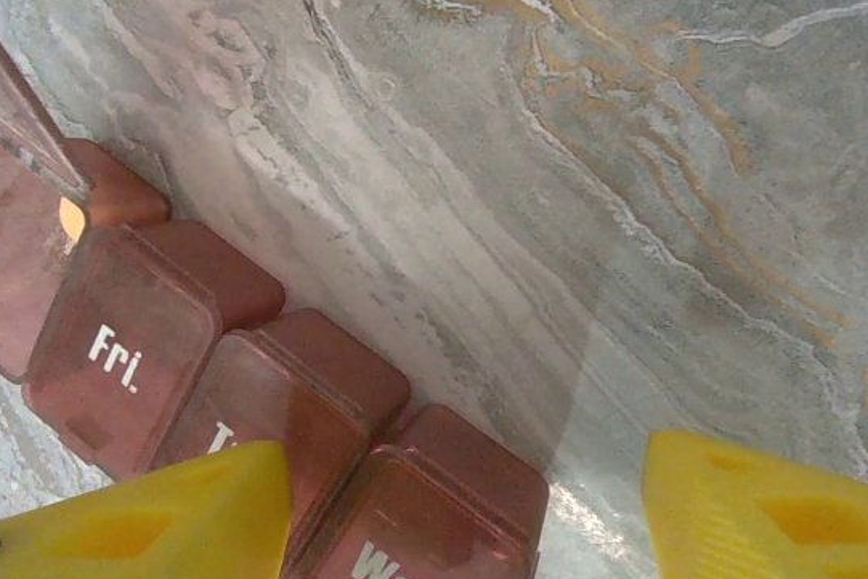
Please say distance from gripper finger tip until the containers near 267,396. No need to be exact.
Around 3 cm

